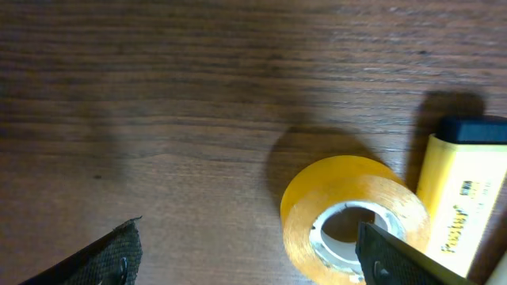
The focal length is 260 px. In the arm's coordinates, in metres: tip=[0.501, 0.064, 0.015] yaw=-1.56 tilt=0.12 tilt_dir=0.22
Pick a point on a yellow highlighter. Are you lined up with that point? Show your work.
Yellow highlighter: pixel (465, 159)
Spot straight below the gripper: (252, 203)
Gap right in the image ≈ 0.075 m
Gap up in the image ≈ 0.029 m
Image right, in the arm's axes = (cos(yaw), sin(yaw)) = (cos(-1.56), sin(-1.56)) = (0.011, -1.000)
Image up, in the arm's axes = (-sin(yaw), cos(yaw)) = (1.000, 0.011)
Move = gap right · image right + gap up · image up = 0.075 · (0.011, -1.000) + 0.029 · (1.000, 0.011) = (0.030, -0.075) m
New position = tip + move = (0.501, 0.064) + (0.030, -0.075) = (0.531, -0.011) m
Length of the move = √(0.030² + (-0.075)²) = 0.081 m
Lined up (within 0.02 m)? 0.081 ≥ 0.02, so no
